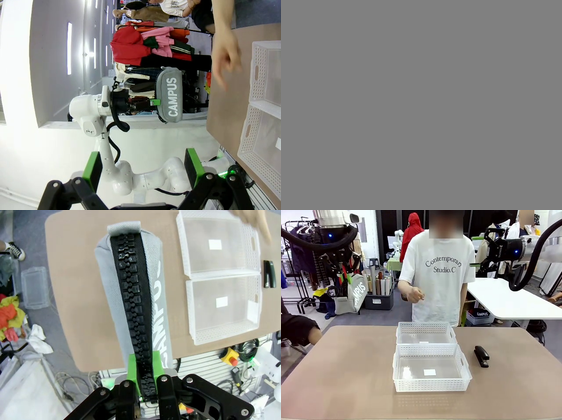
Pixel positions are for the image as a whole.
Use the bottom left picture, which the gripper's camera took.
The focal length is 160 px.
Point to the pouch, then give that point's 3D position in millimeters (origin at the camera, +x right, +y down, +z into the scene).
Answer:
[132, 293], at (-7, -18, 117)

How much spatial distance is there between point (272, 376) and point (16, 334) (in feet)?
6.680

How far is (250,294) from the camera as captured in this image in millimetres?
513

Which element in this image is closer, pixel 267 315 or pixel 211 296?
pixel 211 296

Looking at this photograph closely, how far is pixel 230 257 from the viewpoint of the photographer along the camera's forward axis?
0.480m

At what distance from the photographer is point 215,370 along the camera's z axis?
0.794m

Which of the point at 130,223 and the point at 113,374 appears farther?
the point at 113,374

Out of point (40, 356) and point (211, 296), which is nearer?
point (211, 296)

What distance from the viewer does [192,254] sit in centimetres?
47.2

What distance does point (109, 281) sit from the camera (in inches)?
5.81

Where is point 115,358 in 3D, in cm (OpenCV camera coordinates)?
(-9.8, 15.1, 56.8)

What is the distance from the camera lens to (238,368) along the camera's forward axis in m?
0.778

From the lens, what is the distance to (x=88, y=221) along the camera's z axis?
414mm

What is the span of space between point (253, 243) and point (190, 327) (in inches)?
15.39

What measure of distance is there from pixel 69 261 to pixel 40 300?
1.106 m

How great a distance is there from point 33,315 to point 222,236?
164.0 centimetres

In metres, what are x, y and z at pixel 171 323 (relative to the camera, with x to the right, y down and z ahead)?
(0.105, 0.022, 0.543)

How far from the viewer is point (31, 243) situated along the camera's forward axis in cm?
111.8
